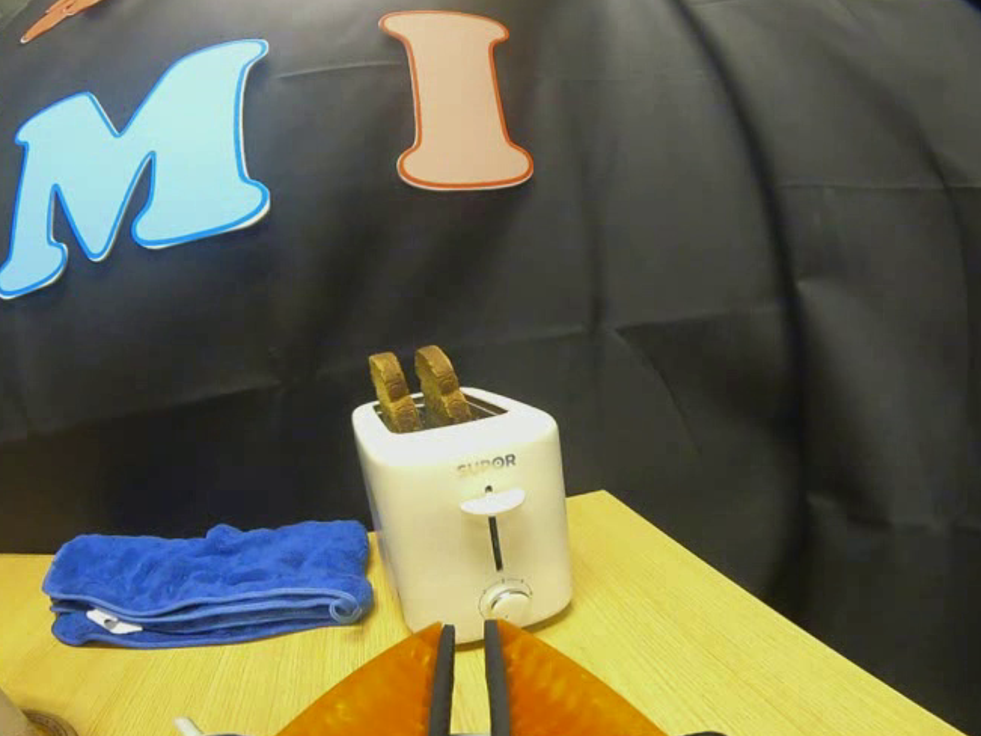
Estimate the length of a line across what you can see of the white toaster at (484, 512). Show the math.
Real size ≈ 12.3 cm
Edge pixels: (375, 528), (564, 501)
Size in pixels = √((564 - 375)² + (528 - 501)²) = 191 px
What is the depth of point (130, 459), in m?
0.432
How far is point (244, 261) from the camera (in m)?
0.426
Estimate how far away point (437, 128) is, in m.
0.462
